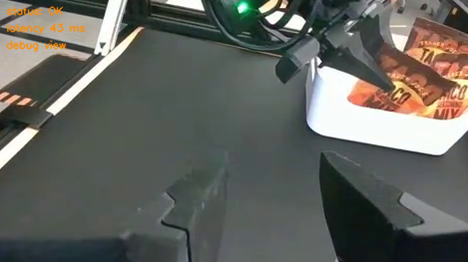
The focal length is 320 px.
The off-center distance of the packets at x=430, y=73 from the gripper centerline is 8 inches to the right.
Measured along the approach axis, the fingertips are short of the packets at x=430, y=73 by 9 inches.
